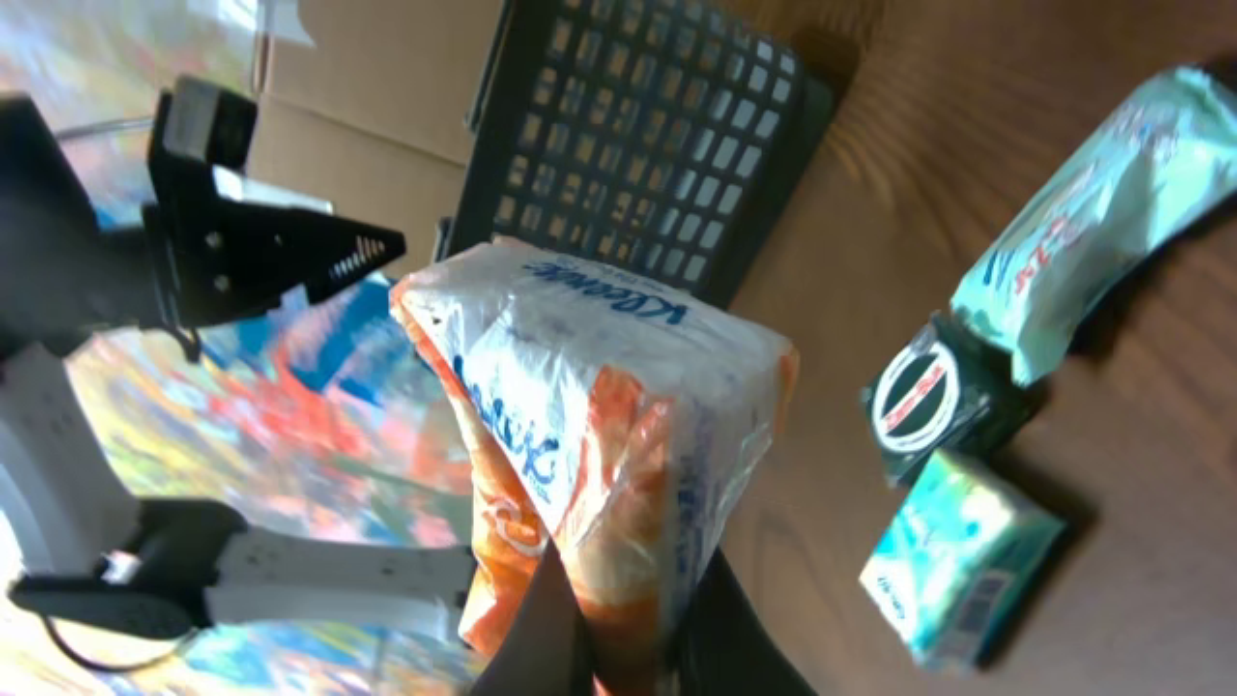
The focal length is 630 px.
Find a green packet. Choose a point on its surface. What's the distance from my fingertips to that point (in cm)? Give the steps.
Where the fingertips would meet: at (611, 575), depth ≈ 9.5 cm
Green packet: at (1149, 173), depth ≈ 21.0 cm
Ahead = object depth − fingertip depth = 21.0 − 9.5 = 11.5 cm
Right of the fingertips ≈ 18.2 cm
Down from the fingertips ≈ -9.3 cm
Distance = √(ahead² + right² + down²) = √(11.5² + 18.2² + (-9.3)²) = 23.5 cm
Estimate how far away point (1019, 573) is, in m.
0.238
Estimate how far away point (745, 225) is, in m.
0.572
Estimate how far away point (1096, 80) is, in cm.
28.2
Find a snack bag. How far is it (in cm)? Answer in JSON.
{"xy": [625, 385], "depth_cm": 5.8}
